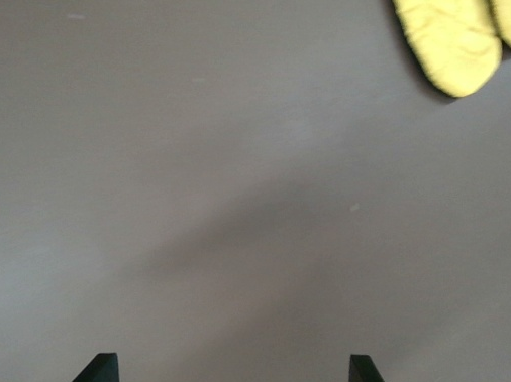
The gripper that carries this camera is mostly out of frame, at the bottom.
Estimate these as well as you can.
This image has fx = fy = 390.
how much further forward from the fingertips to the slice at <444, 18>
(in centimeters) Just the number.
22.7
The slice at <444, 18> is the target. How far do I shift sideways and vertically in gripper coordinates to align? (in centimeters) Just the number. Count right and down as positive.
[18.7, -24.5]
